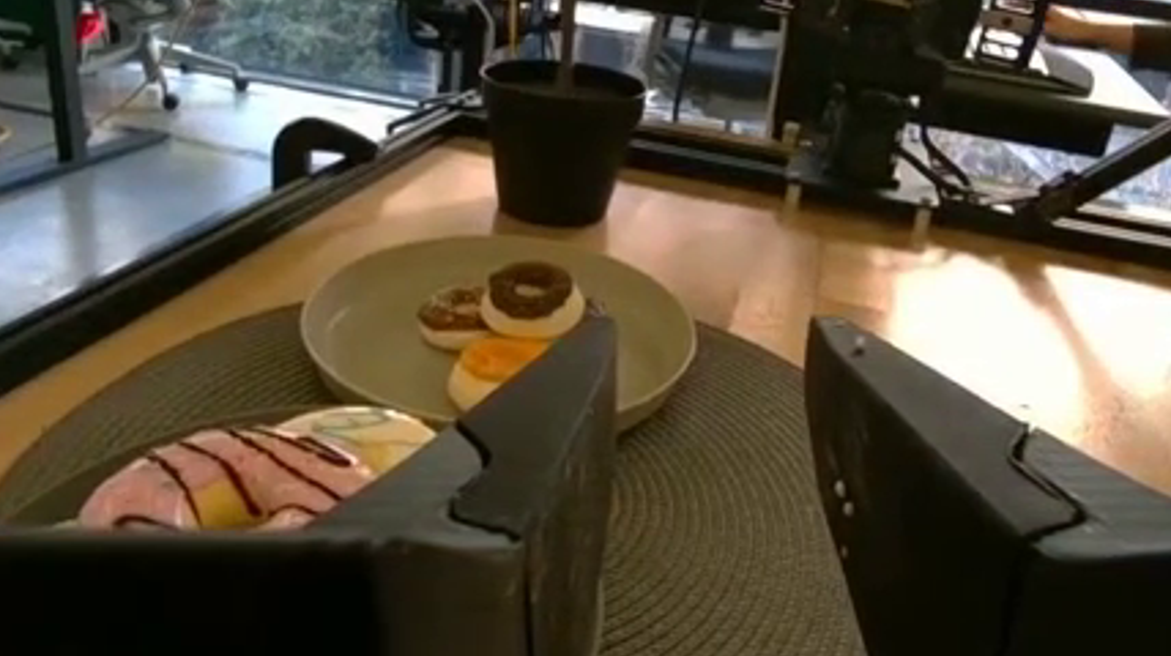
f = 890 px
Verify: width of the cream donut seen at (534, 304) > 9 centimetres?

No

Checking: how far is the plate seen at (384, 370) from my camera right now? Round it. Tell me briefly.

Close to 42 centimetres.

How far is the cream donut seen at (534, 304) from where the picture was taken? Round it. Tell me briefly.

I'd say 43 centimetres.

